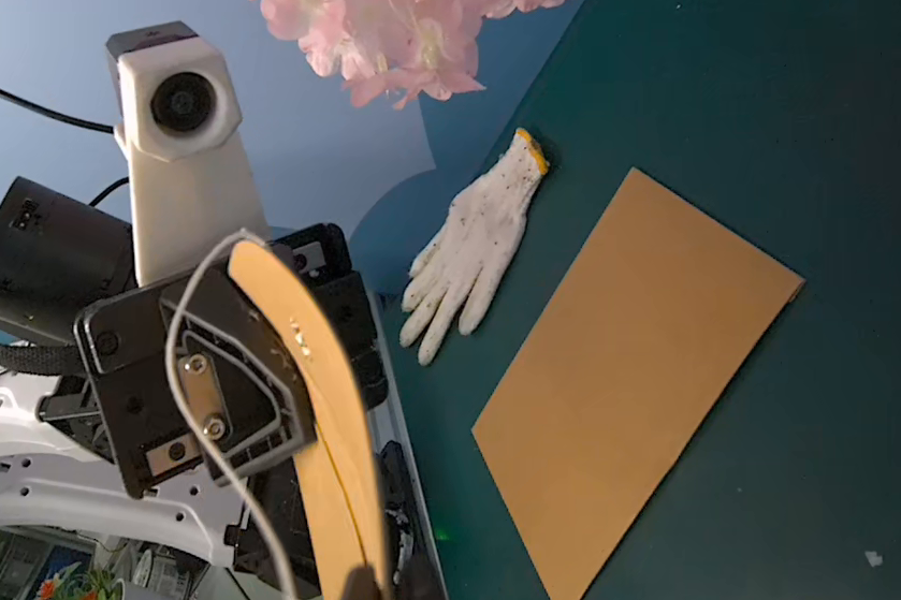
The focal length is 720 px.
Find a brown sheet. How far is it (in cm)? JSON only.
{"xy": [666, 304], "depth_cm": 46.8}
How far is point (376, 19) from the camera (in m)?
0.295
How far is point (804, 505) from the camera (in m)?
0.343
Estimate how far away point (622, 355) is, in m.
0.483
